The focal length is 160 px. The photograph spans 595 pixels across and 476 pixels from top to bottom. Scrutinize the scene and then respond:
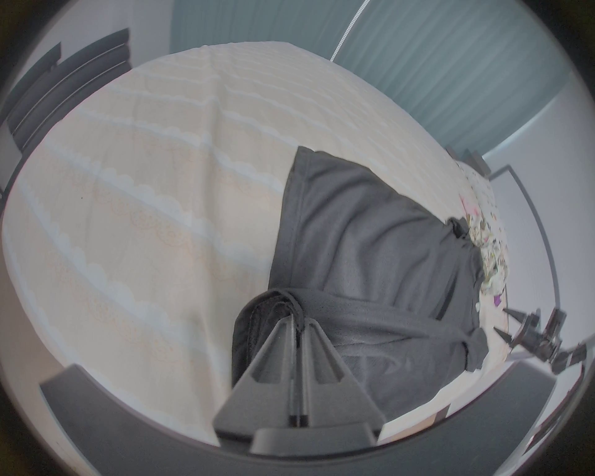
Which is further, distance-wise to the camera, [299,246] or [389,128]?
[389,128]

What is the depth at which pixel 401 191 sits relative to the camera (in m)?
0.251

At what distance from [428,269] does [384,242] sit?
0.088 metres

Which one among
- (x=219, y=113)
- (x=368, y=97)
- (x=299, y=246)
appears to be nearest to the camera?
(x=299, y=246)

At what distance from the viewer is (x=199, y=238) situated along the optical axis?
11.1 cm

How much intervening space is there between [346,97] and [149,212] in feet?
1.725

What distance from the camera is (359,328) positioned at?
118 millimetres

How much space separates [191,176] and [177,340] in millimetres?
132

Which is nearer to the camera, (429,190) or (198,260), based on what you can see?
(198,260)

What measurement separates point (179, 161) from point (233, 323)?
15.1cm

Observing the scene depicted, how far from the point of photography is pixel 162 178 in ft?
0.370

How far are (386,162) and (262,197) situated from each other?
0.264 m

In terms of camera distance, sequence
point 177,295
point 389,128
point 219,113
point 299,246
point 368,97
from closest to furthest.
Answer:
point 177,295 < point 299,246 < point 219,113 < point 389,128 < point 368,97

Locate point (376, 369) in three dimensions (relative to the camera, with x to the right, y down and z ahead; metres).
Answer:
(0.077, 0.125, 0.117)

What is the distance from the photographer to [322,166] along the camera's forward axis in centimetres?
17.1

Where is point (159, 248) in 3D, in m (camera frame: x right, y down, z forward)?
(-0.101, 0.007, 0.097)

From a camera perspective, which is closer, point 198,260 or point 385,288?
point 198,260

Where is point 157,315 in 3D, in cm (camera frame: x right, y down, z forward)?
(-9.5, 5.3, 8.2)

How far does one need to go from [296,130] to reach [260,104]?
0.251ft

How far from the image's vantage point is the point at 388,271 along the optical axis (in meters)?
0.155

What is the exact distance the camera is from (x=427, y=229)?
0.223 meters

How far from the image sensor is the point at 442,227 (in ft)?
0.844

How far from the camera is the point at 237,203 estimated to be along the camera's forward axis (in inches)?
5.24
